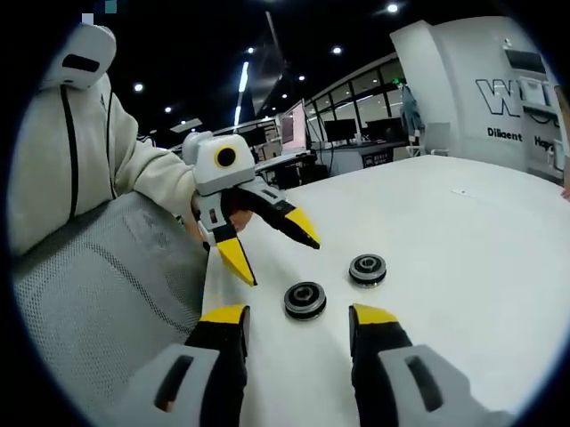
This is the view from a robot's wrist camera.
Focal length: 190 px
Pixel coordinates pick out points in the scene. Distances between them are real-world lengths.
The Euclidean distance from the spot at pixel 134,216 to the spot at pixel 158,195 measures 2.3 inches.
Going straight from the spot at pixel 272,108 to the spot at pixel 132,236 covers 224.6 inches.
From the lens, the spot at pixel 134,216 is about 9.0 inches away.
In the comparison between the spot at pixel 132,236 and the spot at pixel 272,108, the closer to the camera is the spot at pixel 132,236.
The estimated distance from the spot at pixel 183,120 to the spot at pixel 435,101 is 211.0 inches.
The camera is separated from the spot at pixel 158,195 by 10.2 inches.
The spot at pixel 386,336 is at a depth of 2.6 inches.
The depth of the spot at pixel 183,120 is 152.9 inches.
